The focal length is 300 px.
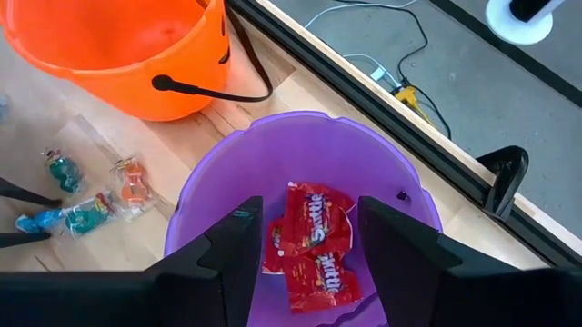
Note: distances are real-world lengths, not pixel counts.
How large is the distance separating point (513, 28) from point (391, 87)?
63.6 cm

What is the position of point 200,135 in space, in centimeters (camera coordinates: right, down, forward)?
(-10.3, -2.9, 34.2)

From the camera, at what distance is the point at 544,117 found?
1.25 m

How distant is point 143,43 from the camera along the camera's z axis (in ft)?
1.19

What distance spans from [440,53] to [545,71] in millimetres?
466

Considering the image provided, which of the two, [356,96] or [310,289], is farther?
[356,96]

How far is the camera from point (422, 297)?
0.222 ft

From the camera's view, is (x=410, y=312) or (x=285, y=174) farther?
(x=285, y=174)

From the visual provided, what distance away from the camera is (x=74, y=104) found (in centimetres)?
35.4

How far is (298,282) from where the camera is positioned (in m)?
0.28

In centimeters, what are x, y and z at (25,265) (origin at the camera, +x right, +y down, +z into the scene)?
(-27.6, 11.0, 30.6)

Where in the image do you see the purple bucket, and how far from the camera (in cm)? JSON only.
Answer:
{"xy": [227, 177], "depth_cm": 22.7}

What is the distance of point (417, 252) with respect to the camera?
0.07m

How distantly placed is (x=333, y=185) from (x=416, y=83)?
3.853ft

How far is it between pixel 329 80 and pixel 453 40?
4.281ft

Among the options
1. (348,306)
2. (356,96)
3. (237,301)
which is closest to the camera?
(237,301)

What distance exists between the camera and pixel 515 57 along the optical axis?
4.333ft

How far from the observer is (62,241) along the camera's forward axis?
12.29 inches
